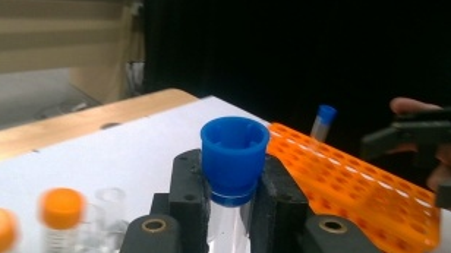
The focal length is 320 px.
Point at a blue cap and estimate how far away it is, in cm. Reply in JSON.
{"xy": [233, 135], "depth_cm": 9.7}
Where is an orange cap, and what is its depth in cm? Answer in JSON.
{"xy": [60, 199], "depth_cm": 15.5}
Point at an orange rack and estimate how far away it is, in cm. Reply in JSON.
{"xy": [352, 190], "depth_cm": 37.3}
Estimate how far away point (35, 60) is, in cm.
149.4
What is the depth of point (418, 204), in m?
0.377
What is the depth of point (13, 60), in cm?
142.3
